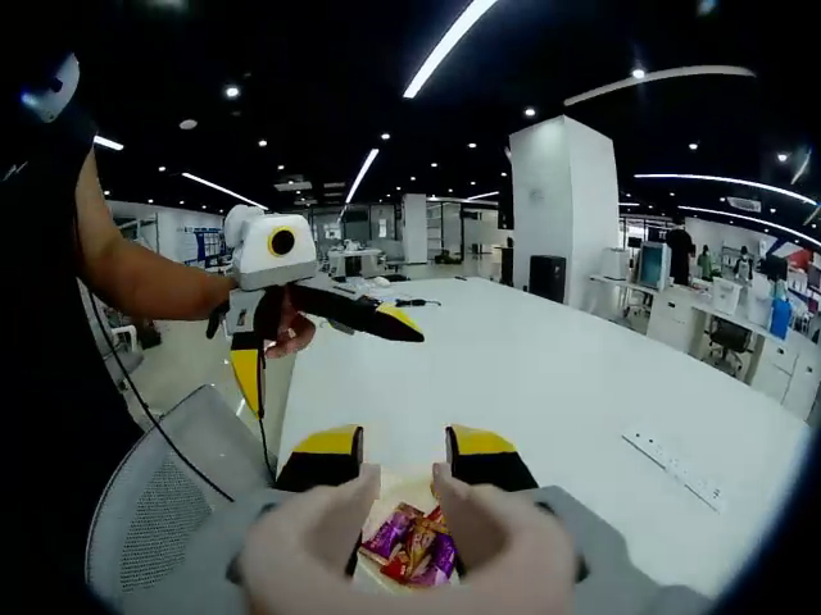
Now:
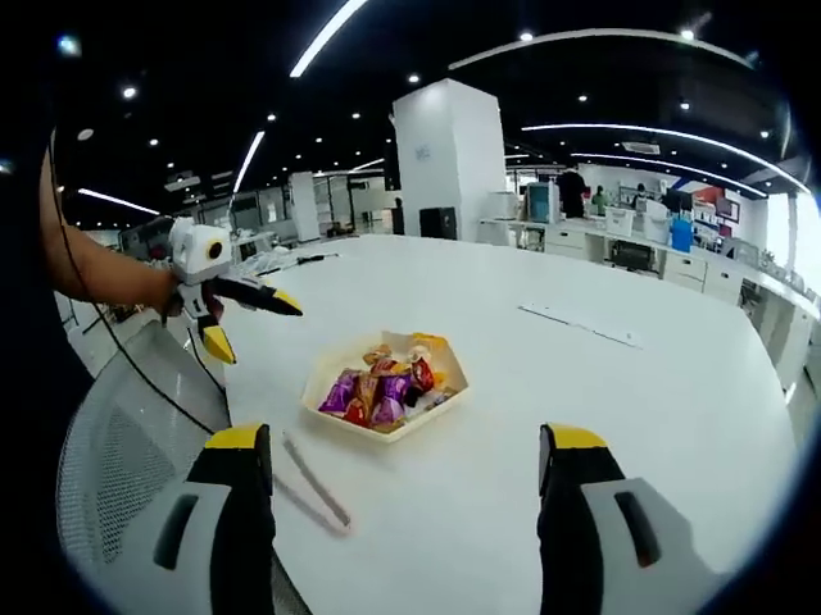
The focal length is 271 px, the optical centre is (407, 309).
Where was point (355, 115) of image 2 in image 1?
[472, 145]
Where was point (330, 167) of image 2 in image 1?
[444, 193]
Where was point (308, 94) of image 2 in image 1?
[423, 117]
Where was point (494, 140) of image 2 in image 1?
[608, 187]
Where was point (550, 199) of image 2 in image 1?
[663, 264]
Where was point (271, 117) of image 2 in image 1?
[385, 135]
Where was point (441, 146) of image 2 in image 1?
[557, 189]
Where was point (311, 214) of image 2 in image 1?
[421, 238]
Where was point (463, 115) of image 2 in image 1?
[580, 158]
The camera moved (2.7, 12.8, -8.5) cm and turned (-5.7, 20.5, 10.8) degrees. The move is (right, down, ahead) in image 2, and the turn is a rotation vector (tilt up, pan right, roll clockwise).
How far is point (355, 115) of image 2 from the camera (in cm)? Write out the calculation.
Match in image 1: (472, 145)
Lens distortion: too large to triangulate
Depth by eye ≈ 359.1 cm
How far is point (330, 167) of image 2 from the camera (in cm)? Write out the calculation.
Match in image 1: (444, 193)
Lens distortion: too large to triangulate
Depth by eye ≈ 535.9 cm
